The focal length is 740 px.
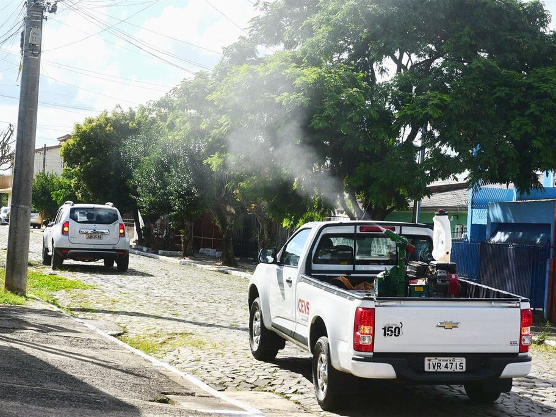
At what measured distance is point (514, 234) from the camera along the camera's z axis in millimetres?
19779

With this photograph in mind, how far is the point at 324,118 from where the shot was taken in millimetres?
16646

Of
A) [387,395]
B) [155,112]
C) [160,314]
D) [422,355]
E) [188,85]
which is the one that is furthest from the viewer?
[155,112]

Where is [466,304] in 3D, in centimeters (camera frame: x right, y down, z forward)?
(163, 84, 643)

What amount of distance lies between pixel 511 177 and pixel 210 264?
1501 cm

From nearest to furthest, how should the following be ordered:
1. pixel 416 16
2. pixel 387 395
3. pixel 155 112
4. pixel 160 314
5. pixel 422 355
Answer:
pixel 422 355 → pixel 387 395 → pixel 160 314 → pixel 416 16 → pixel 155 112

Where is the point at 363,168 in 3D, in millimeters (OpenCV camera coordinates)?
(1988, -923, 17259)

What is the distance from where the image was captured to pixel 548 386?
8.53 meters

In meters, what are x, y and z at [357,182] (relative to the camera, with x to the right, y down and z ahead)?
(1.87, -0.62, 17.38)

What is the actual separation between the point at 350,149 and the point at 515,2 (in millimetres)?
5644

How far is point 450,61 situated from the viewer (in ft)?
57.7

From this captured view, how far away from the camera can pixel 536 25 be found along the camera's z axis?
18.6m

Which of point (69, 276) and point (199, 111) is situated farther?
point (199, 111)

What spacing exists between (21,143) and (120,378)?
23.9 feet

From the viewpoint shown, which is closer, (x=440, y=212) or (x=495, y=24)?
(x=440, y=212)

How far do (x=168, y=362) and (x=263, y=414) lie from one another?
9.39ft

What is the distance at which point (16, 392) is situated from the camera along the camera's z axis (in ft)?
19.2

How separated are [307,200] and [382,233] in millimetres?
12725

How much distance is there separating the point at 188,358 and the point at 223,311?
4.79 metres

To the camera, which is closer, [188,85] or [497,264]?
[497,264]

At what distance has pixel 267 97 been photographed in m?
17.8

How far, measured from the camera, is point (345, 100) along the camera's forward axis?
16679 millimetres

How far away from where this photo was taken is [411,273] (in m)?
7.88
